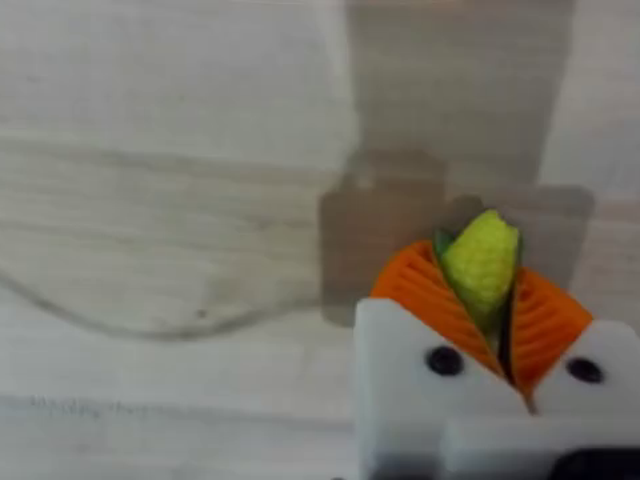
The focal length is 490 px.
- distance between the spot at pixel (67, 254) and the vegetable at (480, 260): 166 millimeters
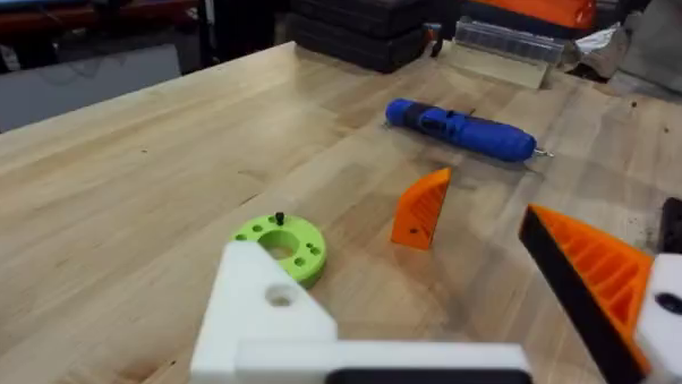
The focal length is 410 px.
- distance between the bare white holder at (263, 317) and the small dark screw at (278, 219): 291 millimeters
